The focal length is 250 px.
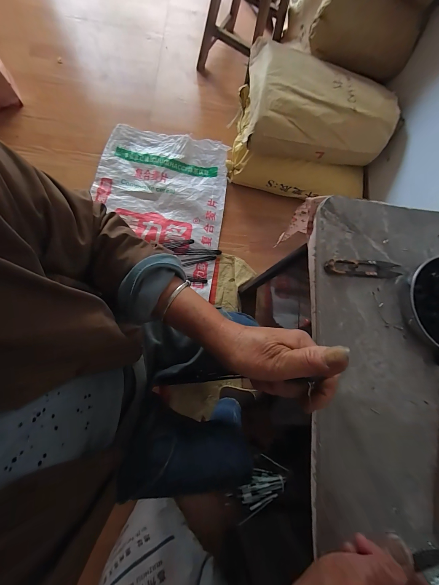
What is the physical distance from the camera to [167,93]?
127.4 cm

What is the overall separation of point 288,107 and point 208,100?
0.611 metres

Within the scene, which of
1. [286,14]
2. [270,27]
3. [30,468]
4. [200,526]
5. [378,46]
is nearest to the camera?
[30,468]

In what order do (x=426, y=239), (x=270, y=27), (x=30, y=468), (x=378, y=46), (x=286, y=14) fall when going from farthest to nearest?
(x=270, y=27) > (x=286, y=14) > (x=378, y=46) > (x=426, y=239) > (x=30, y=468)

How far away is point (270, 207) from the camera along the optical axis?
1.226 metres

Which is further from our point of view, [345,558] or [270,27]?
[270,27]

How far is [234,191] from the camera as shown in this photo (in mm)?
1218

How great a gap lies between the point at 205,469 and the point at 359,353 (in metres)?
0.367

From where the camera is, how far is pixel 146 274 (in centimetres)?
24.7

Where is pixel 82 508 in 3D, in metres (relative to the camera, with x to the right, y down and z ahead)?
(-0.127, 0.196, 0.227)

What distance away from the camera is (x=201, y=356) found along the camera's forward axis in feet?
1.593

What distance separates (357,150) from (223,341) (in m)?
1.182

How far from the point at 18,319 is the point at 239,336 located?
0.172 m

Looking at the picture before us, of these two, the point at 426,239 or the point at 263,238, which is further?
the point at 263,238

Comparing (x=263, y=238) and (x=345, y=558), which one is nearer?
(x=345, y=558)

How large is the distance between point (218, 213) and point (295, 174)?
0.394 m

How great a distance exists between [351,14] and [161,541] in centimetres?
198.9

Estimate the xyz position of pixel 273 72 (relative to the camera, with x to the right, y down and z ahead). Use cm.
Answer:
(20.4, -85.8, 93.3)

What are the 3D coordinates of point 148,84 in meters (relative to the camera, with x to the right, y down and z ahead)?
(-0.395, -1.159, 1.286)

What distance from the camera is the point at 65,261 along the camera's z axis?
0.684 ft

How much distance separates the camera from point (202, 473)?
49.2 centimetres

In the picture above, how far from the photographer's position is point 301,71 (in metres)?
0.972

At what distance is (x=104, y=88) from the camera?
128.3 cm
